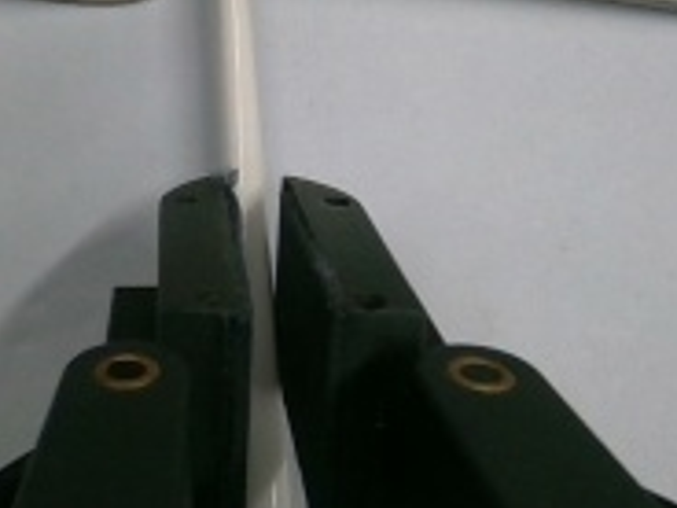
Find the depth of the spot at [458, 263].
Answer: Close to 12.2 cm.
Please determine whether the spot at [27, 255] is closer to the camera than the spot at [369, 288].
Answer: nope
Is distance camera to the spot at [189, 340] smaller than 5 cm?
Answer: nope
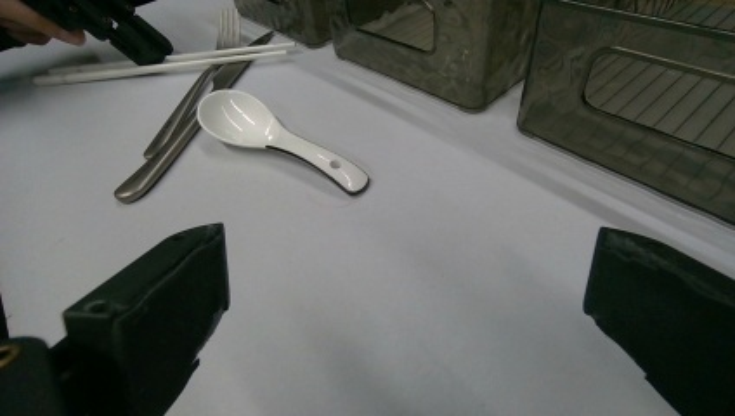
Find the depth of the white spoon at [269, 141].
Answer: Close to 23.5 cm.
Please determine whether the spot at [333, 153] is closer to the camera than the spot at [368, 397].
Answer: nope
Is distance camera to the spot at [248, 311] smaller than 8 cm?
Answer: nope
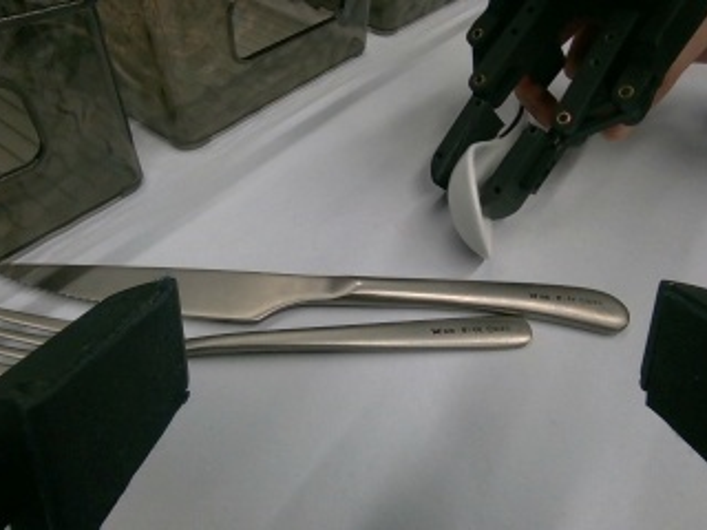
Find the depth of the spot at [87, 283].
Answer: Close to 17.4 cm.
Please determine whether the spot at [323, 202] is closer to the camera than the knife at [345, 292].
Answer: nope
Is distance camera to the spot at [632, 38] smaller than 40 cm?
Answer: yep
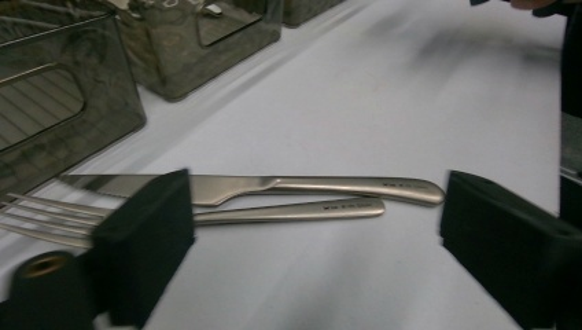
Find the depth of the knife at [275, 187].
Answer: Close to 18.1 cm.
Please determine whether the spot at [302, 43] is closer to the camera than the spot at [236, 270].
Answer: nope
Is distance camera to the spot at [87, 136] smaller than 10 cm?
Answer: nope
